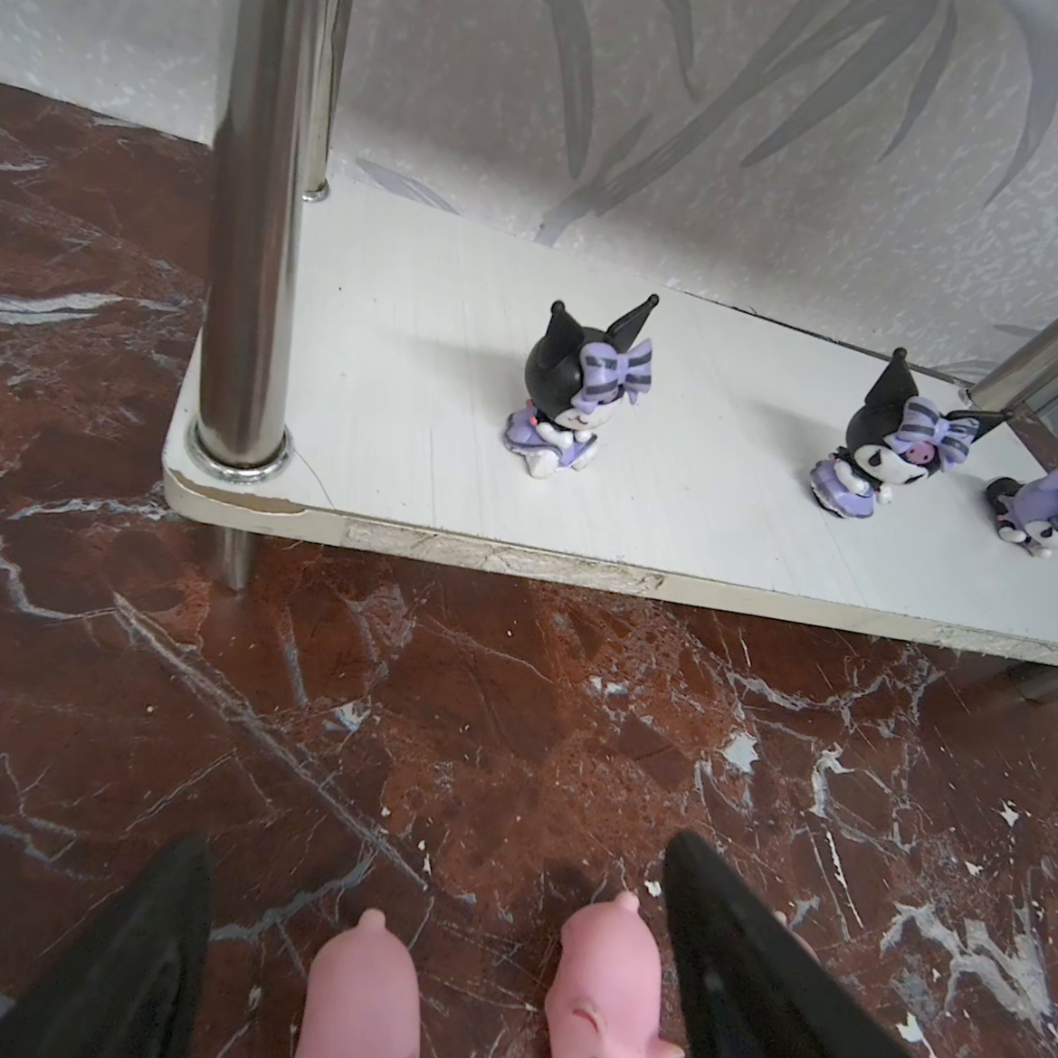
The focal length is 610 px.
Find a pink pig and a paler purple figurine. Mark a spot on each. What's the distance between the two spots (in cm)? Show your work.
Pink pig: at (360, 1005), depth ≈ 15.2 cm
Paler purple figurine: at (589, 368), depth ≈ 18.8 cm
Gap across the image ≈ 17.1 cm
Depth gap = 18.8 − 15.2 = 3.6 cm
Straight-line distance = √(gap across the image² + depth gap²) = √(17.1² + 3.6²) = 17.5 cm
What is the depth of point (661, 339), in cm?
31.8
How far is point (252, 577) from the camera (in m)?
0.237
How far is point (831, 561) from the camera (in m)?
0.256
